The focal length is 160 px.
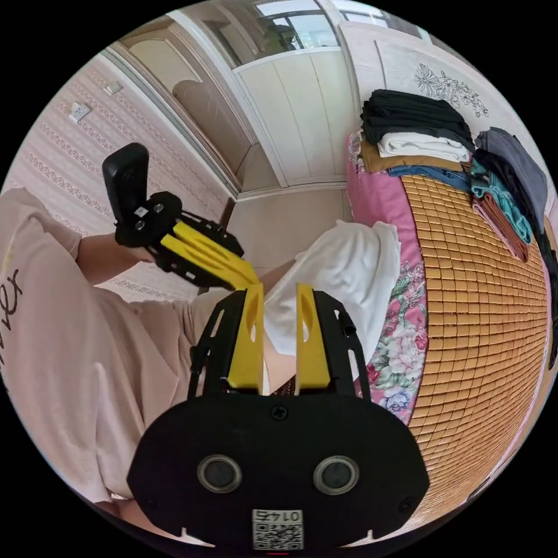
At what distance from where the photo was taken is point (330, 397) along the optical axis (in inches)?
1.83

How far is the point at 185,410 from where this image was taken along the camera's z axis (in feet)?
0.13

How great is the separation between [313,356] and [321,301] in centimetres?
3.7

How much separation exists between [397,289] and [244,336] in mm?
413

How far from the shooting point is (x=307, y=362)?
6.5cm

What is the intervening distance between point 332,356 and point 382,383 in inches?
15.34

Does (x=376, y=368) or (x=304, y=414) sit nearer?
(x=304, y=414)

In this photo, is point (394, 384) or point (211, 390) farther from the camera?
point (394, 384)

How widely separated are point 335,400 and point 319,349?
0.088 feet

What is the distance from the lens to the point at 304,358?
0.219ft

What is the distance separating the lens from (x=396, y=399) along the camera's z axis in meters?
0.27

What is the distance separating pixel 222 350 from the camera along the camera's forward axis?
70mm

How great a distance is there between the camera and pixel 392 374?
0.971 ft

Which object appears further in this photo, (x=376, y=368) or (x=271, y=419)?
(x=376, y=368)

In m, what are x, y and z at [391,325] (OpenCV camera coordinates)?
(0.276, 0.101, 0.330)

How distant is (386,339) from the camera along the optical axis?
1.086 feet

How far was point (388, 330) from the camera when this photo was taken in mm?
332

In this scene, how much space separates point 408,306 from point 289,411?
0.42 m

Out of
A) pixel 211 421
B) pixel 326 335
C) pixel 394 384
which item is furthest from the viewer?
pixel 394 384

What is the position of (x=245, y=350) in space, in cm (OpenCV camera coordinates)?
(-1.5, 3.1, 7.1)

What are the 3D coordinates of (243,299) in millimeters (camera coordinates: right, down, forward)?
(-21, 10, 98)

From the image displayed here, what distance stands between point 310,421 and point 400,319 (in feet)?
1.32

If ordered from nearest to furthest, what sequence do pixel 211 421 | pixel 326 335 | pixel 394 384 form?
pixel 211 421, pixel 326 335, pixel 394 384
